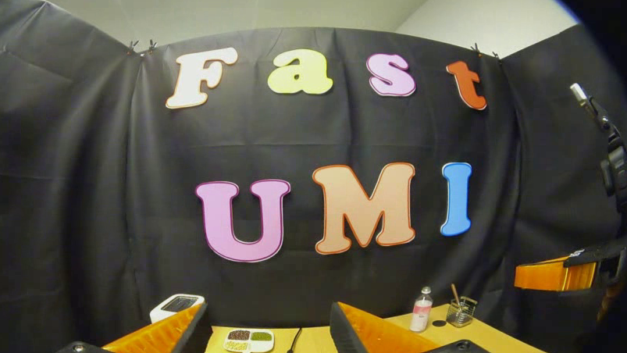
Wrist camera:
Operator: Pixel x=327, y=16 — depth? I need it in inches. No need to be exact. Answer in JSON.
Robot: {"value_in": 50}
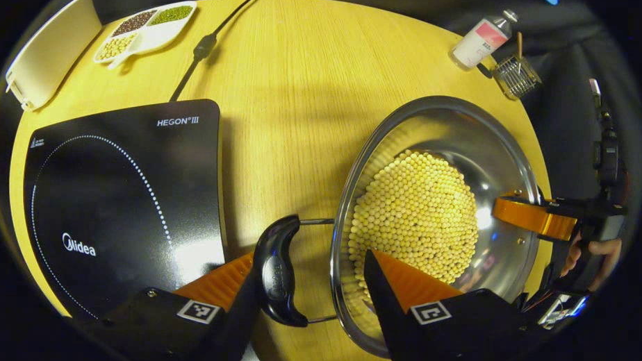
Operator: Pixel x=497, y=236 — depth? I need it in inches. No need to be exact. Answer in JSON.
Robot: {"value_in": 8}
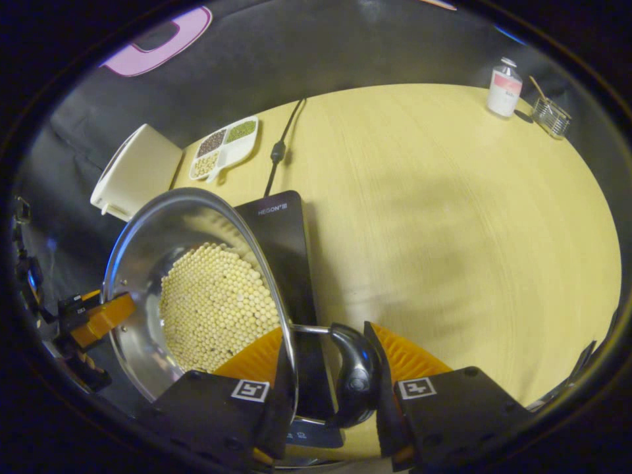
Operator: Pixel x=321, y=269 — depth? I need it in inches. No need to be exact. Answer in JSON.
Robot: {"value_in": 8}
